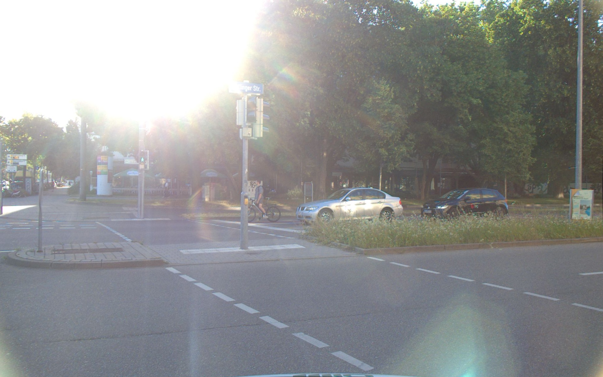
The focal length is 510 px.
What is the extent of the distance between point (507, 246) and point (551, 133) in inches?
1403

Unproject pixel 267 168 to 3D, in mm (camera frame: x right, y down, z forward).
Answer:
(-4572, -1830, 59176)

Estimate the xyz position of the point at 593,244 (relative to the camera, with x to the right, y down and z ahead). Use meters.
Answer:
(7.10, 1.40, 12.55)

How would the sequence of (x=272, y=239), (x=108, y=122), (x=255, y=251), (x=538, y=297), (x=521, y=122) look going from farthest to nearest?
1. (x=521, y=122)
2. (x=108, y=122)
3. (x=272, y=239)
4. (x=255, y=251)
5. (x=538, y=297)

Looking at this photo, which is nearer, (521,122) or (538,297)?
(538,297)

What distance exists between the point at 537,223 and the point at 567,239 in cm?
90

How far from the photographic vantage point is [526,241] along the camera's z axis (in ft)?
40.2

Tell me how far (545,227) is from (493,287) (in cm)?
683

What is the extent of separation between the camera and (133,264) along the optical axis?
28.2 ft

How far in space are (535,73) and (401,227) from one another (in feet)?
125

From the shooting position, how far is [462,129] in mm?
34065

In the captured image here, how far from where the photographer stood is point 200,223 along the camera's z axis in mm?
20720

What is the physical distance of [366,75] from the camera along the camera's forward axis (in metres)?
31.3

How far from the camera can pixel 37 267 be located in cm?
834

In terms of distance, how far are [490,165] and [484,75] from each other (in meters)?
5.83

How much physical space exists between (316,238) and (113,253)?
4807mm

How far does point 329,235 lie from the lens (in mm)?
12155

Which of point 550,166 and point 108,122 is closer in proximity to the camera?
point 108,122

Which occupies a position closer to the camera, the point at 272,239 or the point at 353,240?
the point at 353,240

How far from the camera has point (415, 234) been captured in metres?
11.0

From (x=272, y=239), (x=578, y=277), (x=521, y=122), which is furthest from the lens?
(x=521, y=122)

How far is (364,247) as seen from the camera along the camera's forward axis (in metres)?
10.8

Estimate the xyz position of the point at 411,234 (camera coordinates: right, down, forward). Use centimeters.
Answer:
(238, 105, 1148)
